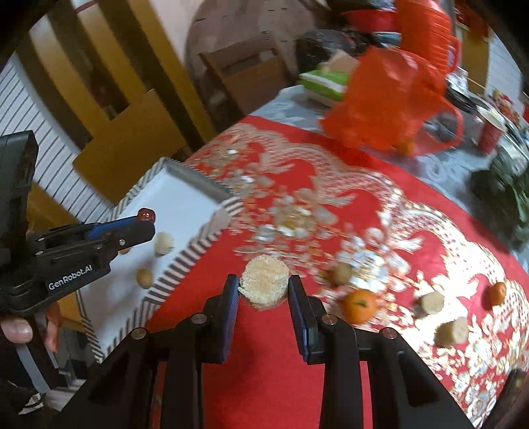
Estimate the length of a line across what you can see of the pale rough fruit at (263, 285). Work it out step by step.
Physical span ≈ 3.2 cm
Edge pixels: (254, 305), (276, 258)
Span in pixels = √((276 - 254)² + (305 - 258)²) = 52 px
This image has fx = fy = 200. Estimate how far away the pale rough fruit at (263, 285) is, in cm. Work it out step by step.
Distance = focal length × physical span / span in pixels = 200 × 3.2 / 52 = 12.3 cm
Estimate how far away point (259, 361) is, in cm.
17.8
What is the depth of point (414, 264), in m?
0.181
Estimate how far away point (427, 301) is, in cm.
14.4
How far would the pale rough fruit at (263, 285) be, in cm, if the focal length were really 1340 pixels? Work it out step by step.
Distance = focal length × physical span / span in pixels = 1340 × 3.2 / 52 = 82.5 cm
